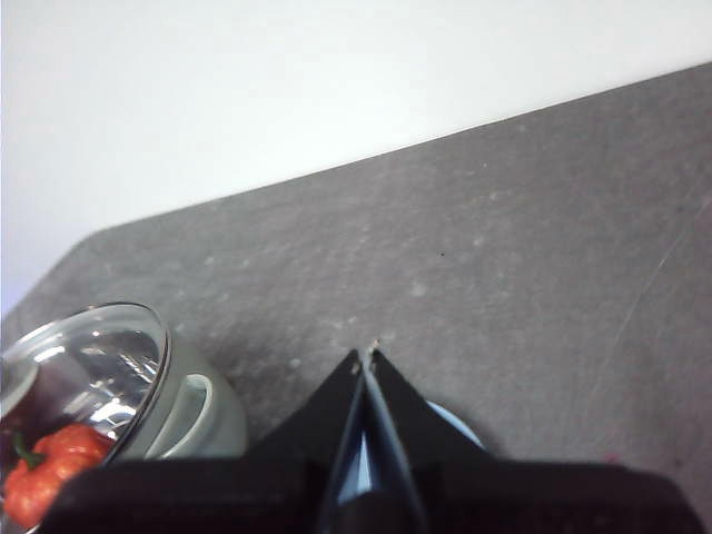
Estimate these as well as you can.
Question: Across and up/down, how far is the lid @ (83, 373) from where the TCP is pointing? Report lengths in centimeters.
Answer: left by 25.3; down by 18.3

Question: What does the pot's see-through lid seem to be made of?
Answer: Glass with a metal rim

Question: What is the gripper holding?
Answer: Nothing that can be clearly seen

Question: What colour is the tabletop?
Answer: The tabletop is grey.

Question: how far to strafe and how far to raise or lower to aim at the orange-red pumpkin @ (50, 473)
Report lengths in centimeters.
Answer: left by 22.5; down by 19.7

